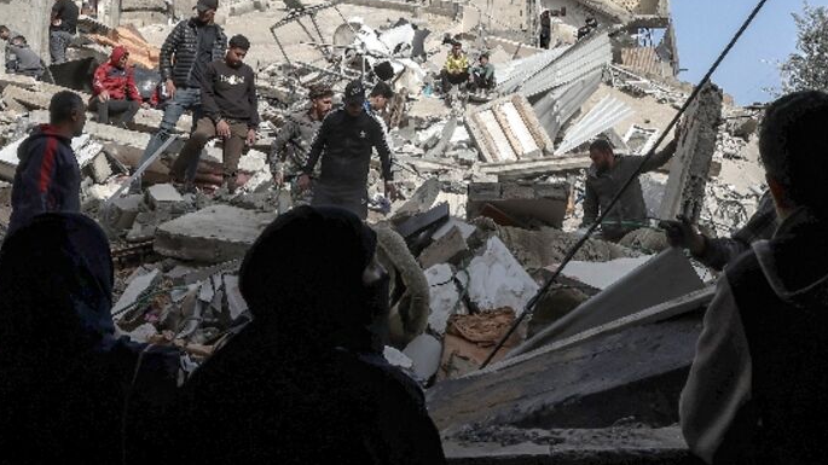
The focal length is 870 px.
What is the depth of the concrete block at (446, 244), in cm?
640.2
